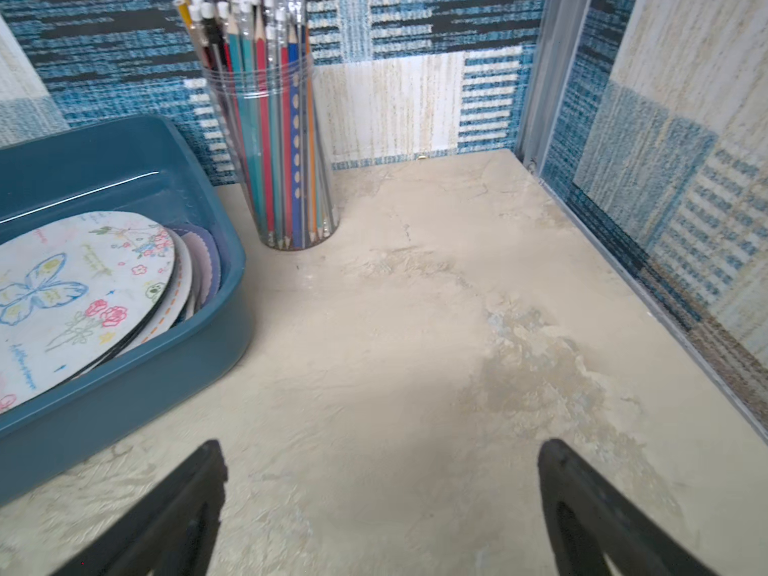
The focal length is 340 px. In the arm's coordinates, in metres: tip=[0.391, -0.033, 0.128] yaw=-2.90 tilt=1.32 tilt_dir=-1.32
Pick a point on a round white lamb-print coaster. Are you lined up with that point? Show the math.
Round white lamb-print coaster: pixel (42, 303)
Where the gripper would land if lowered straight down: (394, 563)
Gap right in the picture ≈ -0.250 m
Gap up in the picture ≈ 0.131 m
Picture right, in the arm's axes = (cos(yaw), sin(yaw)) = (cos(-2.90), sin(-2.90)) = (-0.971, -0.239)
Picture up, in the arm's axes = (-sin(yaw), cos(yaw)) = (0.239, -0.971)
Move = gap right · picture right + gap up · picture up = -0.250 · (-0.971, -0.239) + 0.131 · (0.239, -0.971) = (0.274, -0.067) m
Target = tip + move = (0.391, -0.033) + (0.274, -0.067) = (0.665, -0.100) m
Distance to move = √(0.274² + (-0.067)²) = 0.282 m
Lined up (within 0.02 m)? 0.282 ≥ 0.02, so no
